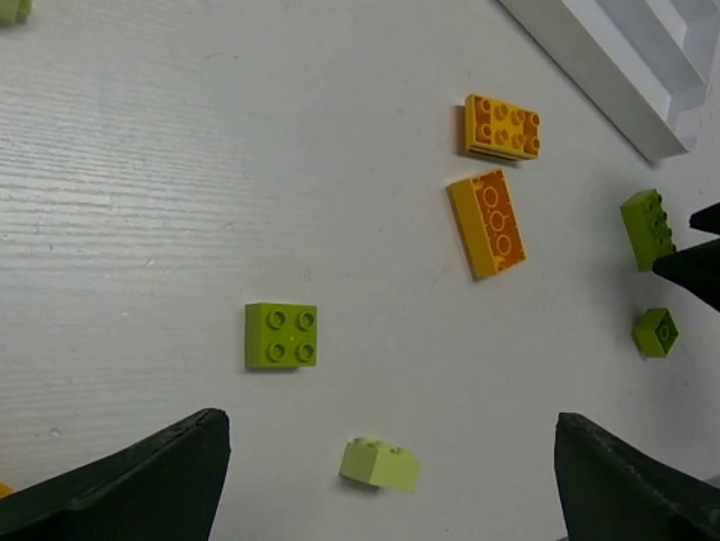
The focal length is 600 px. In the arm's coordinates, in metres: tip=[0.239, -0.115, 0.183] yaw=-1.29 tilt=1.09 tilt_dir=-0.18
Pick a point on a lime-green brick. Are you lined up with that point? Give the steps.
Lime-green brick: pixel (379, 464)
Spot straight below the gripper: (169, 400)
Error right in the picture: about 0.101 m
Error up in the picture: about -0.035 m
Picture right, in the arm's axes = (cos(yaw), sin(yaw)) = (cos(-1.29), sin(-1.29)) = (0.277, -0.961)
Picture up, in the arm's axes = (-sin(yaw), cos(yaw)) = (0.961, 0.277)
Move = error right * picture right + error up * picture up = 0.101 * (0.277, -0.961) + (-0.035) * (0.961, 0.277) = (-0.006, -0.107) m
Goal = tip + move = (0.239, -0.115) + (-0.006, -0.107) = (0.233, -0.222) m
Length of the move = sqrt((-0.006)^2 + (-0.107)^2) = 0.107 m
Lined up (within 0.02 m)? 0.107 >= 0.02, so no
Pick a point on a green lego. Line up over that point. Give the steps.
Green lego: pixel (281, 330)
Spot straight below the gripper: (169, 400)
Error right in the picture: about 0.047 m
Error up in the picture: about 0.035 m
Picture right, in the arm's axes = (cos(yaw), sin(yaw)) = (cos(-1.29), sin(-1.29)) = (0.277, -0.961)
Picture up, in the arm's axes = (-sin(yaw), cos(yaw)) = (0.961, 0.277)
Move = error right * picture right + error up * picture up = 0.047 * (0.277, -0.961) + 0.035 * (0.961, 0.277) = (0.047, -0.035) m
Goal = tip + move = (0.239, -0.115) + (0.047, -0.035) = (0.286, -0.150) m
Length of the move = sqrt(0.047^2 + (-0.035)^2) = 0.059 m
Lined up before the move (within 0.02 m)? 0.059 >= 0.02, so no
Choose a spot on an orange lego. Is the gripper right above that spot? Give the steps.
Orange lego: pixel (483, 201)
Spot straight below the gripper: (169, 400)
Error right in the picture: about 0.182 m
Error up in the picture: about 0.123 m
Picture right, in the arm's axes = (cos(yaw), sin(yaw)) = (cos(-1.29), sin(-1.29)) = (0.277, -0.961)
Picture up, in the arm's axes = (-sin(yaw), cos(yaw)) = (0.961, 0.277)
Move = error right * picture right + error up * picture up = 0.182 * (0.277, -0.961) + 0.123 * (0.961, 0.277) = (0.169, -0.141) m
Goal = tip + move = (0.239, -0.115) + (0.169, -0.141) = (0.408, -0.256) m
Length of the move = sqrt(0.169^2 + (-0.141)^2) = 0.220 m
Lined up (within 0.02 m)? 0.220 >= 0.02, so no
